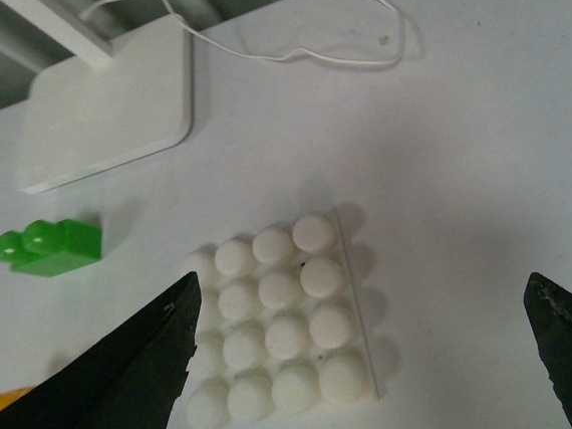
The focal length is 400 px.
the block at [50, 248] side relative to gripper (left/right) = left
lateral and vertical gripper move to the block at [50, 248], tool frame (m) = 0.228 left, 0.130 down
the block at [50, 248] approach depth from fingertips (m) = 0.179
